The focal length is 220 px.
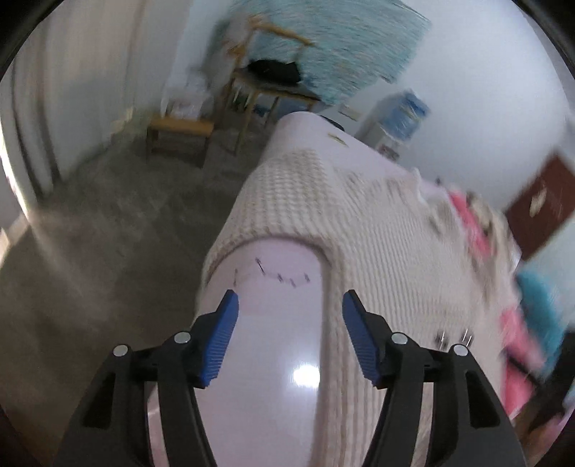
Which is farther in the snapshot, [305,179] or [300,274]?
[305,179]

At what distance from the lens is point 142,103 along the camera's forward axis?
3.097 feet

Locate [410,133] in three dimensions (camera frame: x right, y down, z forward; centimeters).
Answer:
(95.4, -84.7, 137.8)

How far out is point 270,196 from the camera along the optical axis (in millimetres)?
265

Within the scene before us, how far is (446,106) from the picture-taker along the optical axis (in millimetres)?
1198

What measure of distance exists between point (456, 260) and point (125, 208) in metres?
1.00

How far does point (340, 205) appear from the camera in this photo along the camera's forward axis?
0.28m

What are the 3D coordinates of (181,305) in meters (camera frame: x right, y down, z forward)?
(-0.307, 0.183, 0.576)

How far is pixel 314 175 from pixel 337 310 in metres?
0.20

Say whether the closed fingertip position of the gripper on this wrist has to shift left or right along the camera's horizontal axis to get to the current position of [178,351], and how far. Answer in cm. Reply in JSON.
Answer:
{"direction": "left", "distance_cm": 3.9}

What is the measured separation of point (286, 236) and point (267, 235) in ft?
0.07

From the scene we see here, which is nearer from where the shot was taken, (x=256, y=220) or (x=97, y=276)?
(x=256, y=220)

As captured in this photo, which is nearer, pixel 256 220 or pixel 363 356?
pixel 363 356

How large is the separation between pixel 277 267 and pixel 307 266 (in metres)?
0.03

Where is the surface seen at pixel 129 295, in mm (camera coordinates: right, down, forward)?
(-459, 154, 515)

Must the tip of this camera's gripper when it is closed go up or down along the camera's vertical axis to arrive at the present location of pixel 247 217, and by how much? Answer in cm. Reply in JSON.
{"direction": "up", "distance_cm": 6.2}

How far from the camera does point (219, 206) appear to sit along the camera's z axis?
83.6 cm

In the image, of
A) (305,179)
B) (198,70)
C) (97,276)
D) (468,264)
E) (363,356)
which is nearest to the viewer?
(363,356)

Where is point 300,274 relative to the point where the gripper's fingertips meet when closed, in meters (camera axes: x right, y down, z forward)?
(0.013, -0.004, 0.085)

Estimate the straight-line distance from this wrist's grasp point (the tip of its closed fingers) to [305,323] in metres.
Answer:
0.07

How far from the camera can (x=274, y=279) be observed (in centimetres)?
20.2

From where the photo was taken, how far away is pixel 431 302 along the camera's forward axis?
254 millimetres

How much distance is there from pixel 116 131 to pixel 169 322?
106.3cm

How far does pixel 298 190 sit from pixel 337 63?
1578 millimetres

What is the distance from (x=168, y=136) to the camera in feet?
2.77

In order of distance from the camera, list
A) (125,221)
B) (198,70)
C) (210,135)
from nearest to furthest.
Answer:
1. (125,221)
2. (210,135)
3. (198,70)

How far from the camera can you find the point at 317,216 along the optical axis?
10.63 inches
